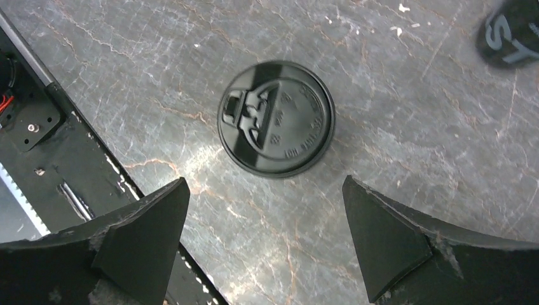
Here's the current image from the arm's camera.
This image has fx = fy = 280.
Q: Jaw opening for the black lid seen at x=276, y=117? Reply in plain English.
A: Best guess: 8.4 cm.
Q: What's the z-distance of the black lid seen at x=276, y=117 from the camera? Reply in plain English.
A: Looks like 19.8 cm.
